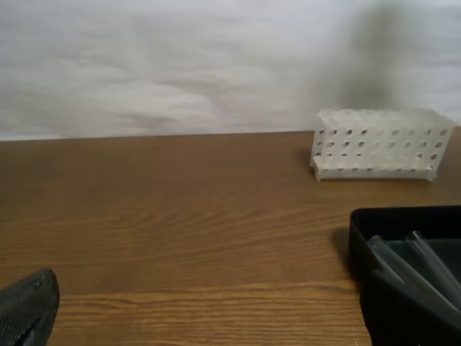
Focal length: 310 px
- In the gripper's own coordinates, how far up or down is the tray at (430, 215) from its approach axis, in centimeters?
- down 12.3 cm
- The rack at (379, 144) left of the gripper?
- no
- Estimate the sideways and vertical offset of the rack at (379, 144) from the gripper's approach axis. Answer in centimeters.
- right 23.1 cm, then down 9.2 cm
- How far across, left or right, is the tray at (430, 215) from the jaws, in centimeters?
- right 23.6 cm
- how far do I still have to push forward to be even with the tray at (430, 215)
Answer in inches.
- 9.3 in
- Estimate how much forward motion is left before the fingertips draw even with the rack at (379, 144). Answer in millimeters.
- 374 mm
